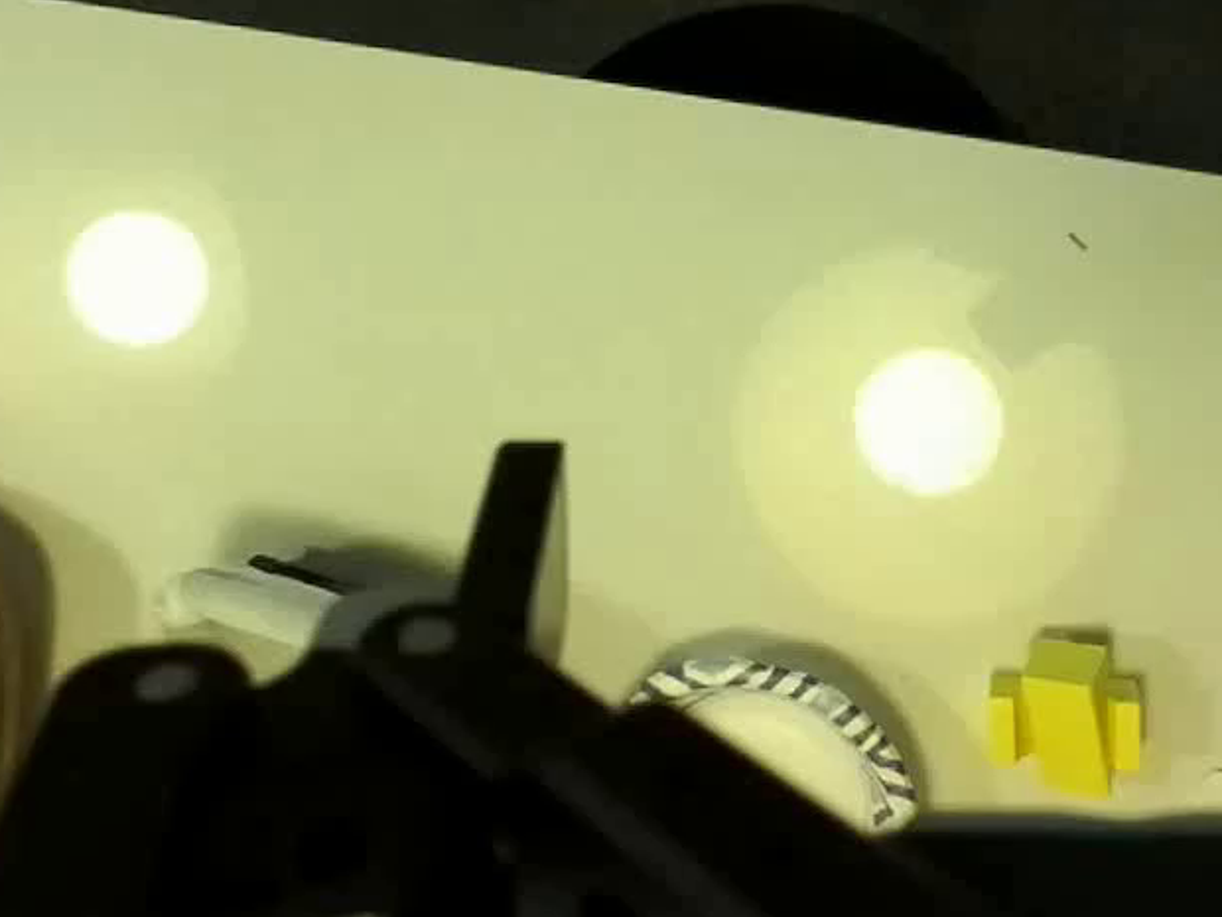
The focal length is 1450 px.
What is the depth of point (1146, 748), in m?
0.618
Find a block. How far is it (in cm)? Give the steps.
Location: (1012, 744)
Endpoints: (1000, 671), (1012, 766)
Span in the image = √((1012 − 1000)² + (766 − 671)²) = 96 px
Physical span ≈ 3.9 cm
Distance = focal length × physical span ÷ span in the image = 1450 × 3.9 ÷ 96 = 58.9 cm
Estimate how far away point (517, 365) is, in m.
0.663
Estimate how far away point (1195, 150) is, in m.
1.315
